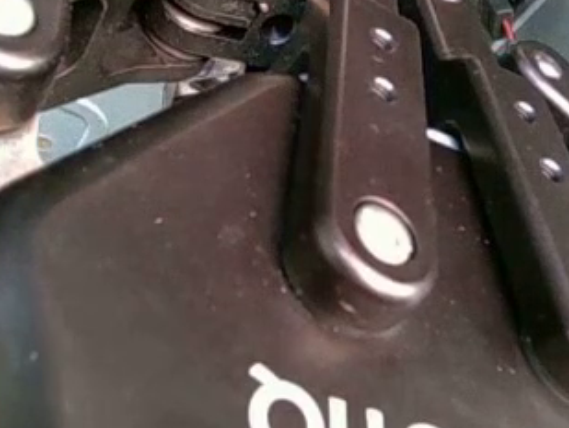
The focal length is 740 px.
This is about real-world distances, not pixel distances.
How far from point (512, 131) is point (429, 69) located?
0.062 feet

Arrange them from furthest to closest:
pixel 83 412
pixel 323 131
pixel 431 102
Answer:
pixel 431 102 → pixel 323 131 → pixel 83 412

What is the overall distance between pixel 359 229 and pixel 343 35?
3.1 centimetres

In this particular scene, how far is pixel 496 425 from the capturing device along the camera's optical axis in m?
0.063

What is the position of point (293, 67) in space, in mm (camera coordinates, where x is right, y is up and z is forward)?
(1, 19, 95)

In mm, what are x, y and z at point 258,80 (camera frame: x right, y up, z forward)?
(-3, 15, 81)

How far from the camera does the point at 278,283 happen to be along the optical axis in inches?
2.46

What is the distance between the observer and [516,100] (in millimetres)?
92

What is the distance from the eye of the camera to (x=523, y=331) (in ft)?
0.236

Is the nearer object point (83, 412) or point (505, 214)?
point (83, 412)

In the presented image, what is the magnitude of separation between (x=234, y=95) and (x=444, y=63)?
0.110 ft

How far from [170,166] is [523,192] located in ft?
0.123

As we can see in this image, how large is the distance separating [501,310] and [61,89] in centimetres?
5.9

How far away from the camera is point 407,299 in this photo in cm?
6.1

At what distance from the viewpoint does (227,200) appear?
66 millimetres

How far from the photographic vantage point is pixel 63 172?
0.202 ft

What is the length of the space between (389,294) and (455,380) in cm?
1.1

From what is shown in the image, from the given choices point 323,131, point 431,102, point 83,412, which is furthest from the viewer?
point 431,102

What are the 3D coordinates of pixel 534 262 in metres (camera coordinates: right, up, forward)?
(0.024, -0.005, 0.073)

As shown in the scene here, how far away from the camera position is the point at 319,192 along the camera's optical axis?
0.064m

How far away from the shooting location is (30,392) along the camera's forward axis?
0.160 feet

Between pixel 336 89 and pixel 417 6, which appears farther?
pixel 417 6

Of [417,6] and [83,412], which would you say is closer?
[83,412]
